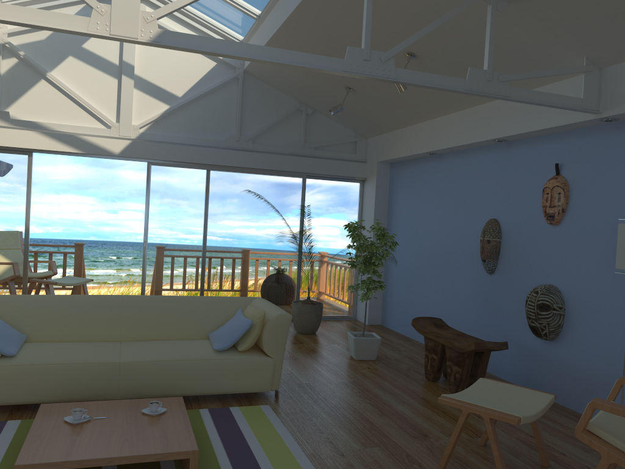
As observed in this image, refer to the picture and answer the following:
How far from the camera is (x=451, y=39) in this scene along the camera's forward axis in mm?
4294

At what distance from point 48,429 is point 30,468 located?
0.39 meters

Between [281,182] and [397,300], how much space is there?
2171 millimetres

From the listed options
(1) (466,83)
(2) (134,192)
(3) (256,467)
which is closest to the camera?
(3) (256,467)

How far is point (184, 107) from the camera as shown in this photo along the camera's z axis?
268 inches

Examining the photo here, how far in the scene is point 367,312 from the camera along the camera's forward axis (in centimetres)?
734

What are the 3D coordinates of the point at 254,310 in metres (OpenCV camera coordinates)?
(-0.45, 0.59, 4.18)

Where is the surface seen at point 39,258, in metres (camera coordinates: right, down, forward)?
(-6.10, 0.54, 12.13)

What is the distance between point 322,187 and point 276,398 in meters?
3.90

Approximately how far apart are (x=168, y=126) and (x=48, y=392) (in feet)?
13.2

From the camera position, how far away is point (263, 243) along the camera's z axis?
7.18 m

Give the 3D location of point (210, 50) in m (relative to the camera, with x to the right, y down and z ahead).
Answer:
(-0.56, -1.00, 2.95)

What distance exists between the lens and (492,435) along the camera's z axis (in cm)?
278

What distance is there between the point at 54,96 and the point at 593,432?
629 centimetres

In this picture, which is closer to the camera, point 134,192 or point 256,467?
point 256,467

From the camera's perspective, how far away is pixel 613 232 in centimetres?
393

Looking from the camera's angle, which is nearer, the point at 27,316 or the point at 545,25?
the point at 545,25

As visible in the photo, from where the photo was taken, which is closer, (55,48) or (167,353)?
(167,353)

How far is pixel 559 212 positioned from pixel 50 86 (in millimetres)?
5624

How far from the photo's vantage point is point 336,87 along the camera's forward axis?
20.5 ft

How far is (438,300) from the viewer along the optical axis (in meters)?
6.06

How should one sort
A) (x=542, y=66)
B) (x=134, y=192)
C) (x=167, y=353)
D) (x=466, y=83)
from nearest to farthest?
(x=466, y=83) → (x=167, y=353) → (x=542, y=66) → (x=134, y=192)

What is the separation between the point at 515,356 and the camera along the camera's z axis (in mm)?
4846
